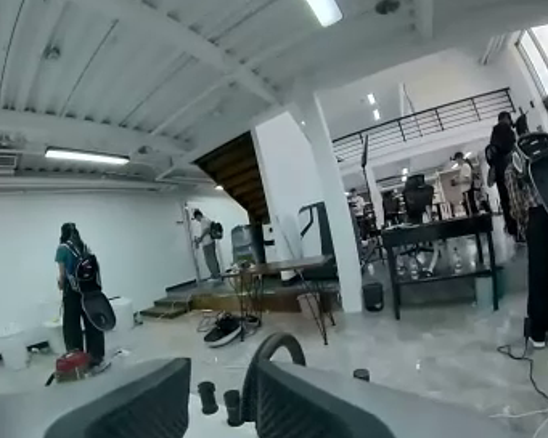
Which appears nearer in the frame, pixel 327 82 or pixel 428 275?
pixel 428 275

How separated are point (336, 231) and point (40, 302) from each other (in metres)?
4.471

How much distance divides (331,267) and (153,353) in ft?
8.162

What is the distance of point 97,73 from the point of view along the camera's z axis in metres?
1.794

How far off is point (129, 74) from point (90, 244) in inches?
122.32

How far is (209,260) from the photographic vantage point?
17.408ft

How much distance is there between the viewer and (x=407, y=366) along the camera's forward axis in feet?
4.696

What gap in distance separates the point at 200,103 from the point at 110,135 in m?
1.269

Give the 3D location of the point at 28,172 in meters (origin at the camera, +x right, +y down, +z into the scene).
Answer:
(-3.933, -0.886, 2.744)

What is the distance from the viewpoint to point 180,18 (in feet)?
5.321

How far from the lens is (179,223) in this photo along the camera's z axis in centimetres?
543.7

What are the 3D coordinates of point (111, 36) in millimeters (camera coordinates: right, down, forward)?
(-1246, -1571, 1491)

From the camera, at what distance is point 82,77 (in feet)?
5.779

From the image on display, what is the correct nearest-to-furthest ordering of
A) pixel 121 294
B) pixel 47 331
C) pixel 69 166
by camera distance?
pixel 47 331, pixel 69 166, pixel 121 294

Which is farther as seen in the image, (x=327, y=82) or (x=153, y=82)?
(x=327, y=82)

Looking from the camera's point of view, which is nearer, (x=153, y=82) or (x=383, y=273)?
(x=153, y=82)

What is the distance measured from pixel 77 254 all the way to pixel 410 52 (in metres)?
4.381

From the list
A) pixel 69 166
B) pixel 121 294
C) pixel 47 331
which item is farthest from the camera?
pixel 121 294

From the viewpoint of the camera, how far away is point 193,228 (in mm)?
5661

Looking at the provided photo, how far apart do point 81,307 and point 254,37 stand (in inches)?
134.64

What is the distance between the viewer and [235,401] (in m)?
0.499

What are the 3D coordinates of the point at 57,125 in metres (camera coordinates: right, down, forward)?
(-2.423, -1.161, 2.058)

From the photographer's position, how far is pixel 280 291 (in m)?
3.162
